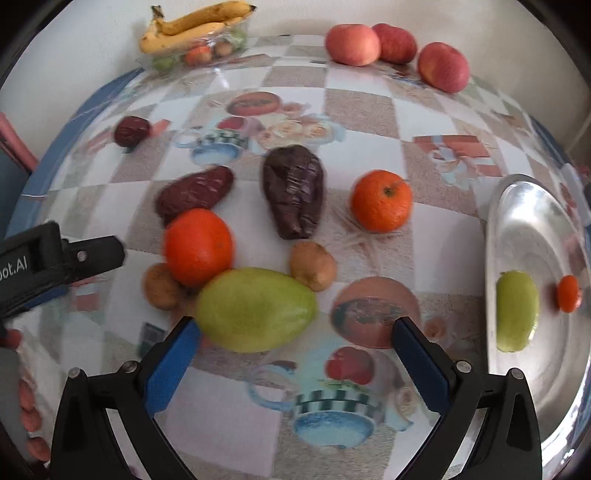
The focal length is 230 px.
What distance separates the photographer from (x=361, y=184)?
0.114 meters

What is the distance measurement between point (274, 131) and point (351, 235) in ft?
0.342

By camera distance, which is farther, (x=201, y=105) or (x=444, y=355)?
(x=201, y=105)

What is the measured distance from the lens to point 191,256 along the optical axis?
0.311 ft

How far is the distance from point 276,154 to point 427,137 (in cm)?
14.0

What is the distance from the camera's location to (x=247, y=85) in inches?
7.46

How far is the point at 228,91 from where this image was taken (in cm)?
18.8

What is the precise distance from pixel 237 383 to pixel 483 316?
0.157 m

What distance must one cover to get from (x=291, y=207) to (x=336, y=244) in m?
0.034

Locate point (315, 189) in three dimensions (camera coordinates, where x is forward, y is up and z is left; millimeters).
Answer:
(119, 35, -11)

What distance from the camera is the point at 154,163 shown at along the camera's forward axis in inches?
6.32

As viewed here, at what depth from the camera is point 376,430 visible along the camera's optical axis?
0.089 meters

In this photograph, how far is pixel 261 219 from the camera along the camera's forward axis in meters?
0.135

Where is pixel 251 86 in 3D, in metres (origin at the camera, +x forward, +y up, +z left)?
(0.187, 0.174, 0.045)

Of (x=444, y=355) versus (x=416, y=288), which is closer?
(x=444, y=355)

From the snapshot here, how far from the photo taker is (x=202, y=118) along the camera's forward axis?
6.89 inches

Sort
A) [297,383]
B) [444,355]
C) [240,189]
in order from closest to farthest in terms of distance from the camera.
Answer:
[444,355] < [297,383] < [240,189]
